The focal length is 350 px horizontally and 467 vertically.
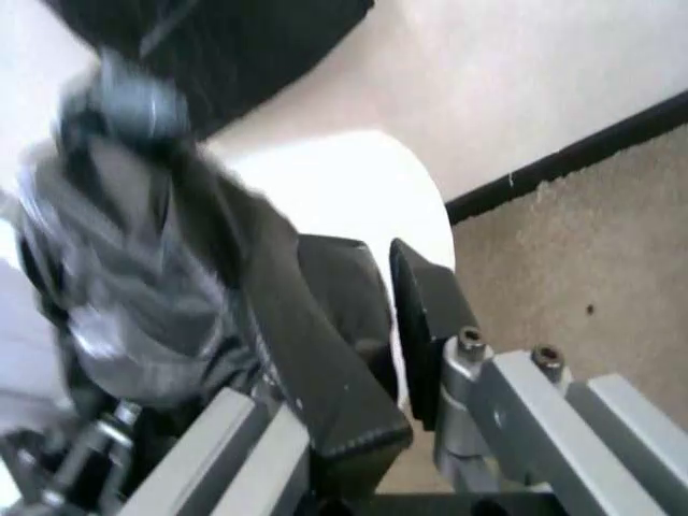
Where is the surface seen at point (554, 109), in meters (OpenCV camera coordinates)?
(0.319, -0.167, 0.518)

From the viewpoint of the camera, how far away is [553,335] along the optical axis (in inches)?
21.52

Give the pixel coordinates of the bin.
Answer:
(344,194)

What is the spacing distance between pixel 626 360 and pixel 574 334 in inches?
2.57

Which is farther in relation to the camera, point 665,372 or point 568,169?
point 568,169

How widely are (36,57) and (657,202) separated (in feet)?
2.934

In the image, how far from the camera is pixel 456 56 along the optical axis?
1.513 ft

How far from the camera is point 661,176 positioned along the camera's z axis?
20.89 inches

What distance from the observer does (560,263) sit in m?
0.573

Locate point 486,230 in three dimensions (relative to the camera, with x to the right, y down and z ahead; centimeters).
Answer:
(27.7, -4.0, 66.3)

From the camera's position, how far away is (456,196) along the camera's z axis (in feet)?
2.165

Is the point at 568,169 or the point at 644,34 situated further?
the point at 568,169

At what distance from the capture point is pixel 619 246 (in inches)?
21.01

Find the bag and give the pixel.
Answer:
(140,247)

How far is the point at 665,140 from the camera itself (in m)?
0.542

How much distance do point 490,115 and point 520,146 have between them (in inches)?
3.30

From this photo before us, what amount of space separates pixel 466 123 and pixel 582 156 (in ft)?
0.710

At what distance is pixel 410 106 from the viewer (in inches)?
20.44
